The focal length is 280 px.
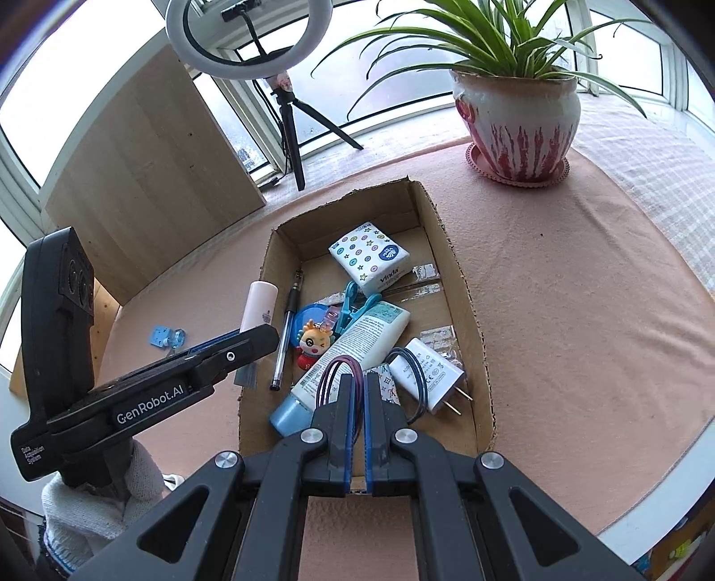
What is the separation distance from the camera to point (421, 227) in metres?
0.292

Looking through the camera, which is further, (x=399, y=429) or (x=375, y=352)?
(x=375, y=352)

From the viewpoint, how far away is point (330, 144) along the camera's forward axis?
0.519 metres

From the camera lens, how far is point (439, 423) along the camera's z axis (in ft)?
0.609

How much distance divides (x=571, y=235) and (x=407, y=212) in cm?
18.7

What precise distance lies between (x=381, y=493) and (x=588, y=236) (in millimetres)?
313

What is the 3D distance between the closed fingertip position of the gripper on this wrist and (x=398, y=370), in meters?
0.069

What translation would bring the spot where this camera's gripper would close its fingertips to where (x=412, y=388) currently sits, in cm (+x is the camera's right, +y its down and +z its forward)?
(3.6, 1.7, 5.3)

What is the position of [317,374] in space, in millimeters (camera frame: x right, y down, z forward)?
(-32, 49, 207)

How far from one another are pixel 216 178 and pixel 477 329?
503mm

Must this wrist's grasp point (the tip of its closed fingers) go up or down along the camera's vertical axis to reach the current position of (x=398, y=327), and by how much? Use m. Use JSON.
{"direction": "up", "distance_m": 0.022}

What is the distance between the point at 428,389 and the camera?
177 millimetres

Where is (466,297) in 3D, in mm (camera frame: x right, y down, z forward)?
(70, -8, 170)

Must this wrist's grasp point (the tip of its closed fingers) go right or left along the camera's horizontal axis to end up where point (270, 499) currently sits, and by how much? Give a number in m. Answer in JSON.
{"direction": "left", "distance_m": 0.022}

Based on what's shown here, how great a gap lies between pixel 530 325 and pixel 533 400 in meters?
0.064

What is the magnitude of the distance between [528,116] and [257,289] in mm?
295

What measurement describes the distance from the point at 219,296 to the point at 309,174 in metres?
0.286

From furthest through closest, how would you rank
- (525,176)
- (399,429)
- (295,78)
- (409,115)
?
(409,115) > (295,78) > (525,176) > (399,429)

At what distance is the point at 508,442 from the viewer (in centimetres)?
16.5

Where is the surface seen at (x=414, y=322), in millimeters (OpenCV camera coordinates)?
(48, 10, 240)

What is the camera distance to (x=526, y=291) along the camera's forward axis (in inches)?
8.54

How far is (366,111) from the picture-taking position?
49.6 cm

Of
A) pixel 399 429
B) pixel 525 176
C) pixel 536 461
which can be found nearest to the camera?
pixel 399 429

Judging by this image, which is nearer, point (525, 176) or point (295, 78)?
point (525, 176)

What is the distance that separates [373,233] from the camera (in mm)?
270

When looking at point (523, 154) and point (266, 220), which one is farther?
point (266, 220)

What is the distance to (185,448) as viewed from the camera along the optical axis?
0.262 meters
